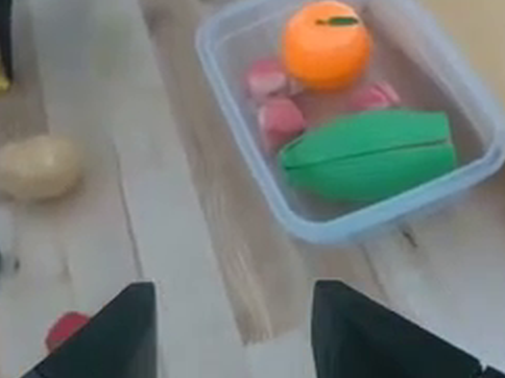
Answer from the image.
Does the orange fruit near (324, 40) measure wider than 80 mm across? No.
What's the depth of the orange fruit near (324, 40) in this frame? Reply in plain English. 390 mm, roughly.
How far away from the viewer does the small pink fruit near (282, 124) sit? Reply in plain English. Roughly 396 mm.
